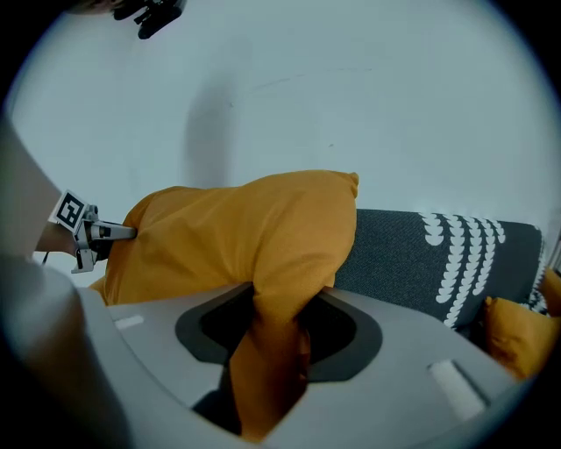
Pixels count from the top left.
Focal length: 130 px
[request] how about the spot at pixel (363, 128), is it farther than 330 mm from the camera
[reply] No.
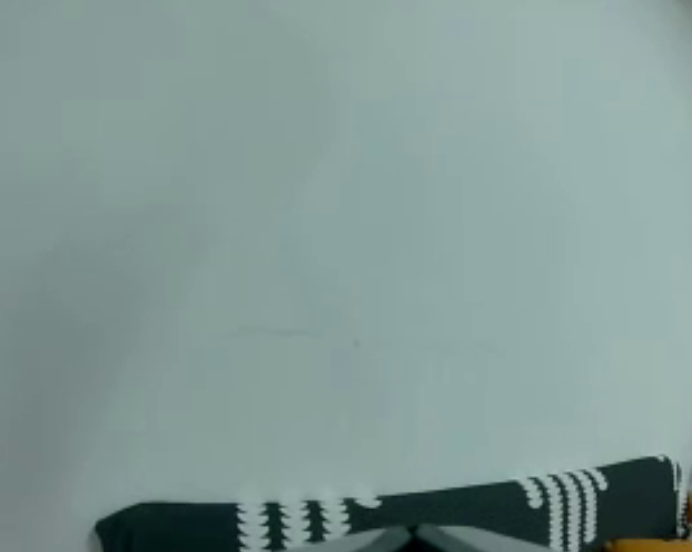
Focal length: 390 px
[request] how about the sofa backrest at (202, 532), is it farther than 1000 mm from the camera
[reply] No.
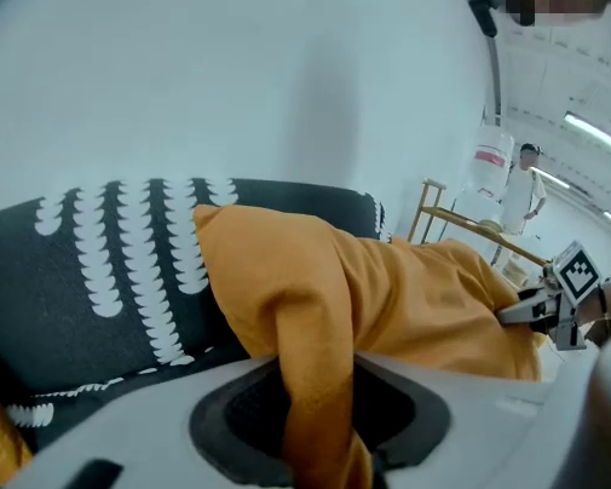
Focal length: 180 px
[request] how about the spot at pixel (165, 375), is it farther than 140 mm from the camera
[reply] Yes.
